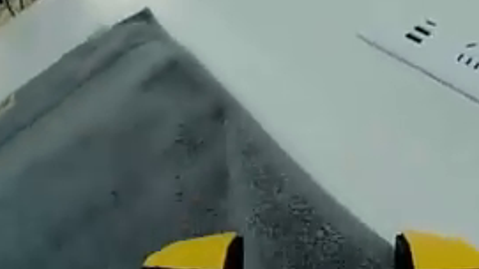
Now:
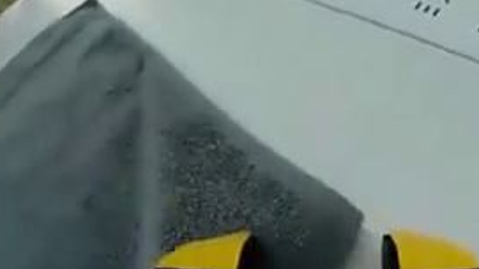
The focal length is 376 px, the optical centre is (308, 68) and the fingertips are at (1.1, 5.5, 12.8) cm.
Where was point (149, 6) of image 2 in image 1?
[194, 17]
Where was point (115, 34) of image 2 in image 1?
[173, 62]
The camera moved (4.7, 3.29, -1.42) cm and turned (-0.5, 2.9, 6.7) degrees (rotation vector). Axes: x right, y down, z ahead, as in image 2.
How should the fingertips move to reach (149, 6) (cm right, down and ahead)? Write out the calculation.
Match in image 1: (194, 17)
Lens distortion: too large to triangulate
Estimated depth: about 30.2 cm
Right of the camera: about -13.8 cm
Down from the camera: about -5.4 cm
From the fingertips = (right, down, depth) - fingertips = (-13.8, -5.4, 30.2) - (1.1, 5.5, 12.8) = (-14.9, -10.9, 17.4) cm
Is that point where the fingertips would close? no
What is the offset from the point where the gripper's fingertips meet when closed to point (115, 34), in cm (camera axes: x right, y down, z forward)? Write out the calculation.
Match in image 1: (173, 62)
Lens distortion: too large to triangulate
Estimated depth: about 27.8 cm
Right of the camera: about -15.8 cm
Down from the camera: about -2.8 cm
From the fingertips = (right, down, depth) - fingertips = (-15.8, -2.8, 27.8) - (1.1, 5.5, 12.8) = (-16.9, -8.3, 15.0) cm
Is that point where the fingertips would close? no
